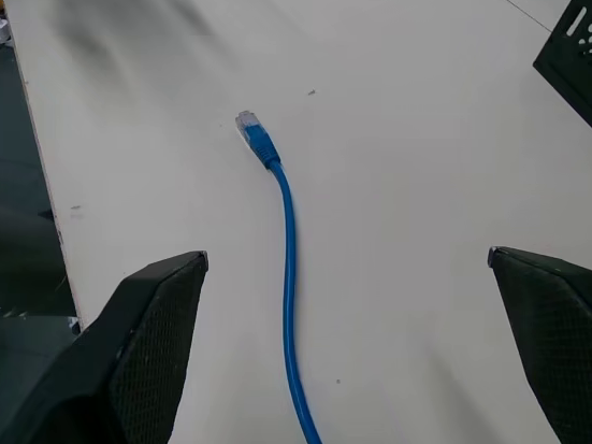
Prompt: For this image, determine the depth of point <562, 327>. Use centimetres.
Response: 7.3

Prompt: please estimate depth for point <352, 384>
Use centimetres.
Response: 17.2

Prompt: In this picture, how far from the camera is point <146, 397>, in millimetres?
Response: 67

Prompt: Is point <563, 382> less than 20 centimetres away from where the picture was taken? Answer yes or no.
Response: yes

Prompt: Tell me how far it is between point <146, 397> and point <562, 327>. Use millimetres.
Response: 71

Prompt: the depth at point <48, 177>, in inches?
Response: 9.1

